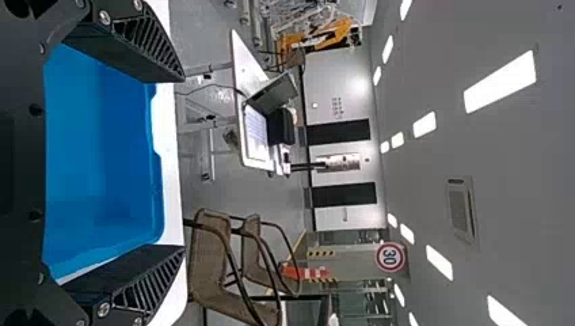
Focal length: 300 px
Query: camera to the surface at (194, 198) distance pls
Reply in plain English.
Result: The z-distance from the camera to the surface at (194, 198) is 2.34m.
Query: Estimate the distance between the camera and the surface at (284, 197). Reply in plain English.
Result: The surface at (284, 197) sits 6.32m from the camera.
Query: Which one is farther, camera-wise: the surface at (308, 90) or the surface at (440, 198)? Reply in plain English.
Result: Of the surface at (308, 90) and the surface at (440, 198), the more distant from the viewpoint is the surface at (308, 90).
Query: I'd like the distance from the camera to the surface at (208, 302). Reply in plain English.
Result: Along the camera's viewing axis, the surface at (208, 302) is 1.30m out.
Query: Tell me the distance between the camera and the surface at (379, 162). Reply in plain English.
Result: In camera coordinates, the surface at (379, 162) has a depth of 9.01m.
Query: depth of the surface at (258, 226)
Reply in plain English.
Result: The estimated depth of the surface at (258, 226) from the camera is 2.12m.
